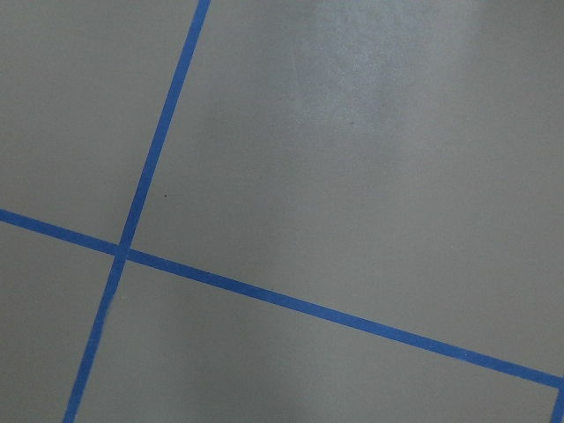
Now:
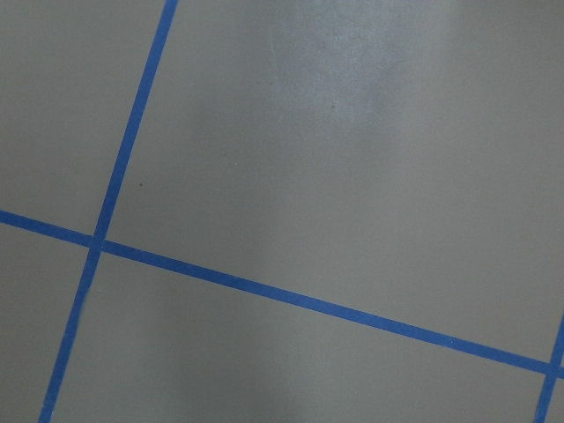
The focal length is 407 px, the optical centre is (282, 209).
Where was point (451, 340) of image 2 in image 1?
[466, 353]
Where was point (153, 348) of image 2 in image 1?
[174, 354]
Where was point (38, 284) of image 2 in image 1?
[64, 290]
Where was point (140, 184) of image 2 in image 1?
[164, 195]
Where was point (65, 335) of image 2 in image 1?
[89, 340]
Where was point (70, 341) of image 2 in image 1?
[94, 346]
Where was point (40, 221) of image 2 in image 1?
[68, 229]
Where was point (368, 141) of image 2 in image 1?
[386, 156]
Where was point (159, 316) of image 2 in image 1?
[180, 324]
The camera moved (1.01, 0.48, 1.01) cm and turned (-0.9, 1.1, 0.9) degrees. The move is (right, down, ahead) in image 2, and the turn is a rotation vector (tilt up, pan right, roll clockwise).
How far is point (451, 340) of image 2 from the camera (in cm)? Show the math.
Match in image 1: (466, 353)
Lens distortion: small
With the camera's turn undone = (466, 353) rotated by (0.9, -1.1, -0.9) degrees = (458, 342)
Disparity in x = 458 - 451 = 7 px, too small to triangulate
Estimated depth ≈ 34.5 cm
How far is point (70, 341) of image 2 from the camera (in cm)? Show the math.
Match in image 1: (94, 346)
Lens distortion: small
With the camera's turn undone = (94, 346) rotated by (0.9, -1.1, -0.9) degrees = (88, 343)
Disparity in x = 88 - 70 = 18 px
Pixels from centre = 88 - 282 = -194 px
Depth = (focal length · move right - pixels from centre · move ahead) / disparity = (407 · 1.01 - (-194) · 1.01) / 18 = (411.07 - (-195.94)) / 18 = 607.01 / 18 = 33.7 cm
